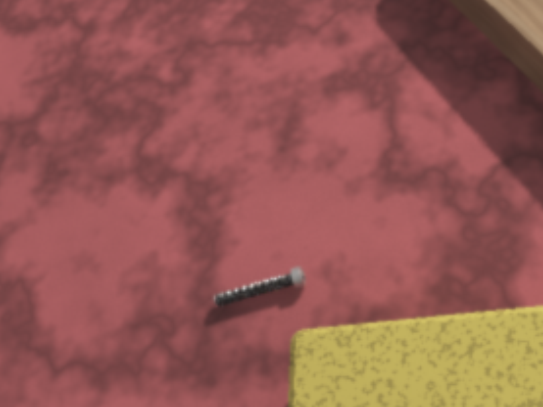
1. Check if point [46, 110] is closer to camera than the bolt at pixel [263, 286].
No
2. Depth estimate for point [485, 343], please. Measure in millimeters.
189 millimeters
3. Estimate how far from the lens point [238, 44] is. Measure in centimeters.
29.7 centimeters
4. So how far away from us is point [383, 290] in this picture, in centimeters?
23.2 centimeters
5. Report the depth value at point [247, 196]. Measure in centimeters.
26.3 centimeters
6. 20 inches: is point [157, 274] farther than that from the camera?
No
